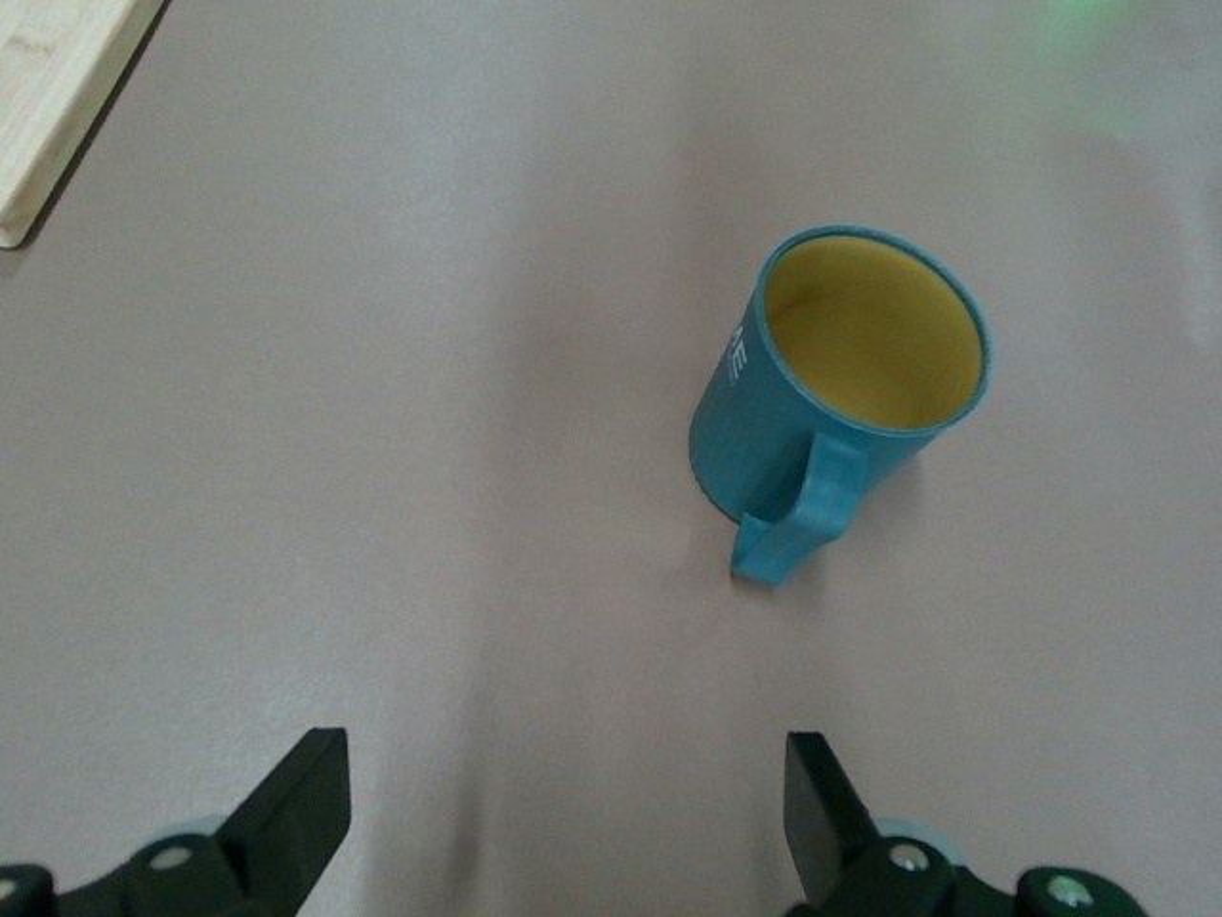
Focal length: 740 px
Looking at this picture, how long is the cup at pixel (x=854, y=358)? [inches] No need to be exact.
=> ~5in.
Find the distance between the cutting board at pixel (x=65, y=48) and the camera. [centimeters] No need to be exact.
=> ~33cm.
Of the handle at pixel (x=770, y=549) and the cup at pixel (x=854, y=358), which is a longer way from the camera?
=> The cup.
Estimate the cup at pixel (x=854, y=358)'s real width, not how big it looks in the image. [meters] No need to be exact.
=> ~0.07m.
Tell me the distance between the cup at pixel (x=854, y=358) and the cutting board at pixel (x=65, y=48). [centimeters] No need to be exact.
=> ~37cm.
